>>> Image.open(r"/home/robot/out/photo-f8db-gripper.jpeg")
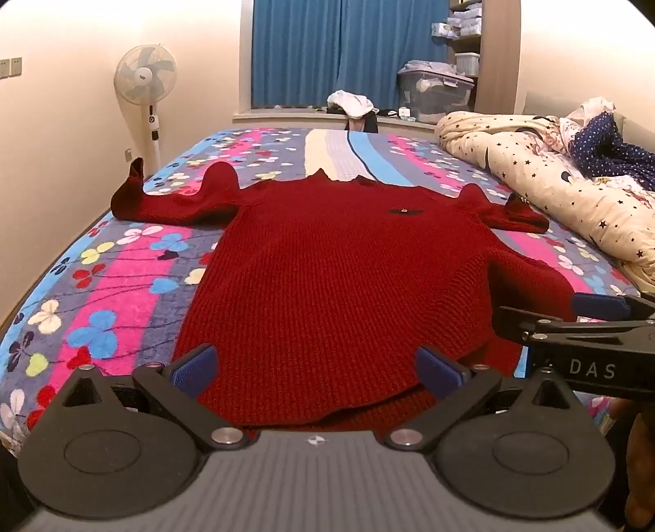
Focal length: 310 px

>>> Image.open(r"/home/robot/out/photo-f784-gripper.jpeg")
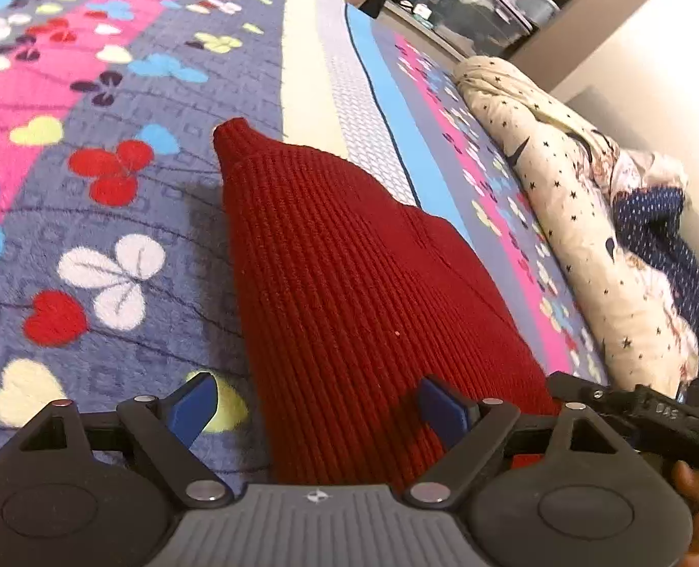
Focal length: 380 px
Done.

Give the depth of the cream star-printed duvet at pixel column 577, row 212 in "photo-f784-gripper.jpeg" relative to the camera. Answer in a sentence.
From the lens, the cream star-printed duvet at pixel column 577, row 212 in "photo-f784-gripper.jpeg" is about 835 mm away.
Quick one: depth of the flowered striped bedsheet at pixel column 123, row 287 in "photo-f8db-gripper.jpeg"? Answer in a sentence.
In camera coordinates, the flowered striped bedsheet at pixel column 123, row 287 in "photo-f8db-gripper.jpeg" has a depth of 343 mm.
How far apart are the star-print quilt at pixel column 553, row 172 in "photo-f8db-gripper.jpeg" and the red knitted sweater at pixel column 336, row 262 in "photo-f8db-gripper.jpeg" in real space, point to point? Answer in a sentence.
Going straight from the star-print quilt at pixel column 553, row 172 in "photo-f8db-gripper.jpeg" to the red knitted sweater at pixel column 336, row 262 in "photo-f8db-gripper.jpeg" covers 884 mm.
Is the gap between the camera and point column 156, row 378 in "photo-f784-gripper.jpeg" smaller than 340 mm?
yes
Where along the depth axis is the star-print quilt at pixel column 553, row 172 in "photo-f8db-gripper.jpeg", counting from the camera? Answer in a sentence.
The camera depth at the star-print quilt at pixel column 553, row 172 in "photo-f8db-gripper.jpeg" is 744 mm.
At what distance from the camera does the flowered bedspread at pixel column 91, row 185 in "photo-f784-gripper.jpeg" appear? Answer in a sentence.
From where the picture was taken, the flowered bedspread at pixel column 91, row 185 in "photo-f784-gripper.jpeg" is about 210 mm away.
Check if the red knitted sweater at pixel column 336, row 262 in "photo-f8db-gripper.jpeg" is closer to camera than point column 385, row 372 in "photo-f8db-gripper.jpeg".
no
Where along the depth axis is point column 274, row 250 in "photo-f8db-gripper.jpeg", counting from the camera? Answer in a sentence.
Point column 274, row 250 in "photo-f8db-gripper.jpeg" sits 395 mm from the camera.
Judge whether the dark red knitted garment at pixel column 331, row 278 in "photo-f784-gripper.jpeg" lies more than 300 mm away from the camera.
no
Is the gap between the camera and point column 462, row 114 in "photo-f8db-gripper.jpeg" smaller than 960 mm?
no
